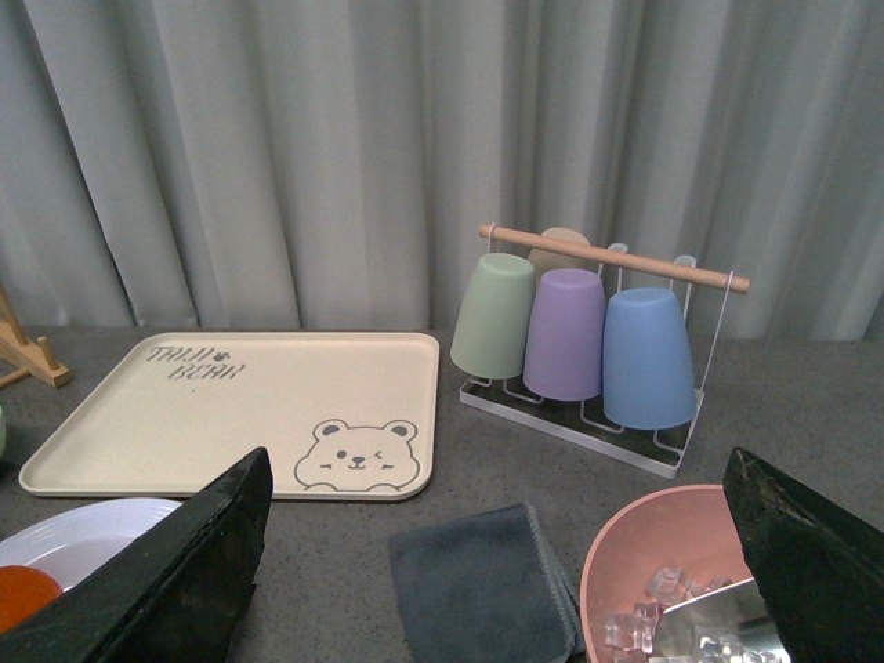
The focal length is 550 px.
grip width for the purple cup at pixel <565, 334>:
66 mm.
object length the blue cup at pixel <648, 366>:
118 mm.
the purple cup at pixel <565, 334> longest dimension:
119 mm.
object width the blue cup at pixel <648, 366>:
68 mm.
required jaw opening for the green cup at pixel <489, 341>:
67 mm.
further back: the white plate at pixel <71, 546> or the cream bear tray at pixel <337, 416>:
The cream bear tray.
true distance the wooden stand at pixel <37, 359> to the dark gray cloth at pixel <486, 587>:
580 mm.
